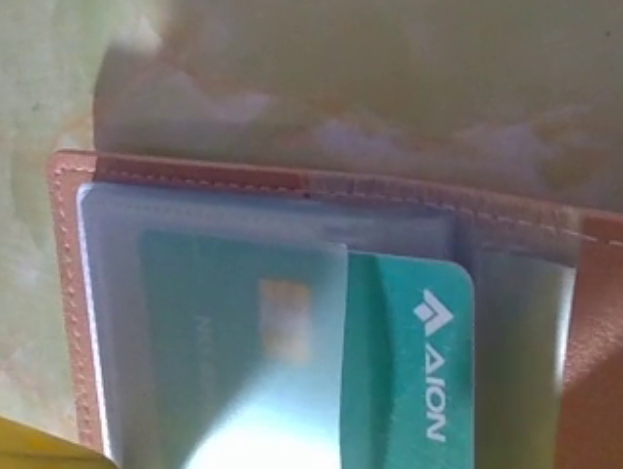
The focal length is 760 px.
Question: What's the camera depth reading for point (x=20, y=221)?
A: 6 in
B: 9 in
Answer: A

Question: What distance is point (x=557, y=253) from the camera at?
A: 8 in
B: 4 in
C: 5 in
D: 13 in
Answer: B

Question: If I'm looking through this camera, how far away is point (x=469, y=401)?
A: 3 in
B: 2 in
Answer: A

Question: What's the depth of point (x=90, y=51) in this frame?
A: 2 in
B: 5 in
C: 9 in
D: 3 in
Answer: B

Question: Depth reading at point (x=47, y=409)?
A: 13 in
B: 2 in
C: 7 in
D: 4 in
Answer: C

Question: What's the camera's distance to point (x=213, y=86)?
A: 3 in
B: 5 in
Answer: B

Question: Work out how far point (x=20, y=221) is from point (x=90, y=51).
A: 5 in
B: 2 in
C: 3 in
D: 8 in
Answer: B

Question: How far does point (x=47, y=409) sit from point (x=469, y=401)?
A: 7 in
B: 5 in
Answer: B

